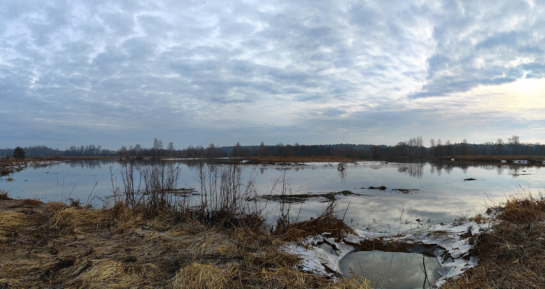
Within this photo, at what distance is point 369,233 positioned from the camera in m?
8.34

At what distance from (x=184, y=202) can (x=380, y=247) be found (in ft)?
19.5

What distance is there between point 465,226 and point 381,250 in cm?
318

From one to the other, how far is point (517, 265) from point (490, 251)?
110 cm

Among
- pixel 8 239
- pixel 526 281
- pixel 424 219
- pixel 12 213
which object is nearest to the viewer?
pixel 526 281

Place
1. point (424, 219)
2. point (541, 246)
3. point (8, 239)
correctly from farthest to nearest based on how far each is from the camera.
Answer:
point (424, 219)
point (8, 239)
point (541, 246)

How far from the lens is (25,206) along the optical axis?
10.7 metres

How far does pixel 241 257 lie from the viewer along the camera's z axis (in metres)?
5.09

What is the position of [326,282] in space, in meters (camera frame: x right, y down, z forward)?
(0.82, 2.00, 4.34)

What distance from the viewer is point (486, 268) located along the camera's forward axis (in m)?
4.56

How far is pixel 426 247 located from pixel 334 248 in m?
2.32

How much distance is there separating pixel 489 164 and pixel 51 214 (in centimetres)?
5504

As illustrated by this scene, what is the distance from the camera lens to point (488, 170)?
108 ft

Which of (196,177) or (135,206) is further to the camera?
(196,177)

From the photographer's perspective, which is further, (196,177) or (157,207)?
(196,177)

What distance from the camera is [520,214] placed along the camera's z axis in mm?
7688

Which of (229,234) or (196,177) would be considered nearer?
(229,234)

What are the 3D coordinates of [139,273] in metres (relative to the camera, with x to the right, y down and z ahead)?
(-1.78, 1.80, 4.57)

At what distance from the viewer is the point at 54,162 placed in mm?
70265

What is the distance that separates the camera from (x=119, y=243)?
20.7 ft

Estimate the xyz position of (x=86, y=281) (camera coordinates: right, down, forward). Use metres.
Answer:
(-2.26, 1.71, 4.20)

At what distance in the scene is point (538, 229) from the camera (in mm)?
5993

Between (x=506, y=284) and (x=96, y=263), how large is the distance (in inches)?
227
